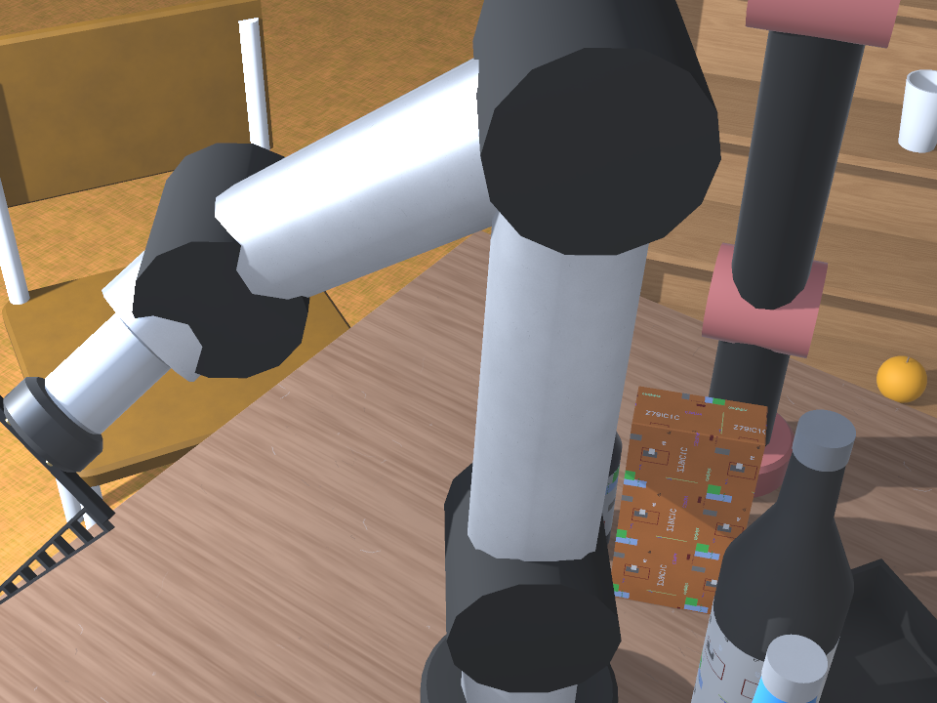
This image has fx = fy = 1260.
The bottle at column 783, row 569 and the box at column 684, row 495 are 0.181 m apart.
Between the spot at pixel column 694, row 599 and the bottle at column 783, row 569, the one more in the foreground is the bottle at column 783, row 569.
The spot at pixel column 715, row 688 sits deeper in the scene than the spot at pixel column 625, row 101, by 0.255 m.
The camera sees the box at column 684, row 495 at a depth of 0.878 m.
